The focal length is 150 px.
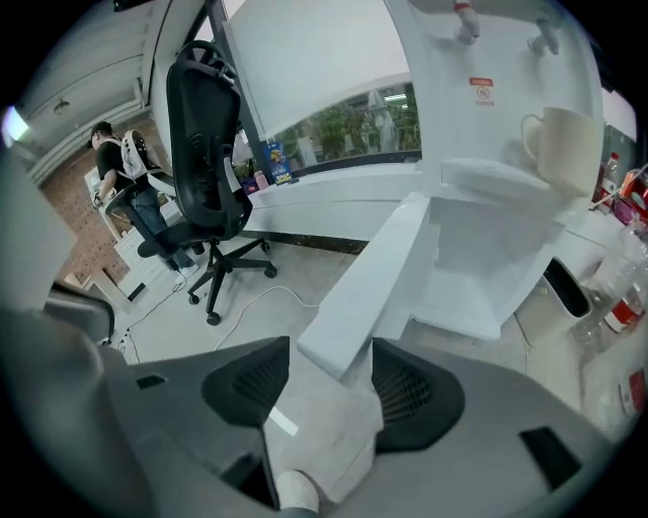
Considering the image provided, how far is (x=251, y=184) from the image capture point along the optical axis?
1.100 meters

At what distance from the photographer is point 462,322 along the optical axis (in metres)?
0.347

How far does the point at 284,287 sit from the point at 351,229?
0.438 m

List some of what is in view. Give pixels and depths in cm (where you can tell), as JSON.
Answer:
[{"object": "person", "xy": [117, 164]}, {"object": "black bin", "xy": [567, 289]}, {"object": "white water dispenser", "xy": [486, 102]}, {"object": "cream mug", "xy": [561, 148]}, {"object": "black office chair", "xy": [203, 142], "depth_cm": 41.6}]

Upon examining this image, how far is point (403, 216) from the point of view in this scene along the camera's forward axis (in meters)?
0.160

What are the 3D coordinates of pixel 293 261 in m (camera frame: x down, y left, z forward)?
(-0.006, 0.198, 0.897)

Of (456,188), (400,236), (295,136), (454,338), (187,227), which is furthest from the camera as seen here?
(295,136)

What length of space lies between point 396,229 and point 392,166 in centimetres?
60.9

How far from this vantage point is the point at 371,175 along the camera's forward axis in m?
0.494

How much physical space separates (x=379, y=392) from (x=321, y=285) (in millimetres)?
622

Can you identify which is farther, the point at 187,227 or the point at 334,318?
the point at 187,227

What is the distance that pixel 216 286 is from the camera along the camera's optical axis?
71.4cm

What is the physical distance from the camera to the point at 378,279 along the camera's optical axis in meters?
0.109

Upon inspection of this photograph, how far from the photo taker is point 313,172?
92.2 centimetres

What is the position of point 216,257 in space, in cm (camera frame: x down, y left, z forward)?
(-3.1, 65.6, 79.4)

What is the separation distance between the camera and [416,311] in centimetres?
42.1

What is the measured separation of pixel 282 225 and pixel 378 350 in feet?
3.281

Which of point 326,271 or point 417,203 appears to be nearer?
point 417,203
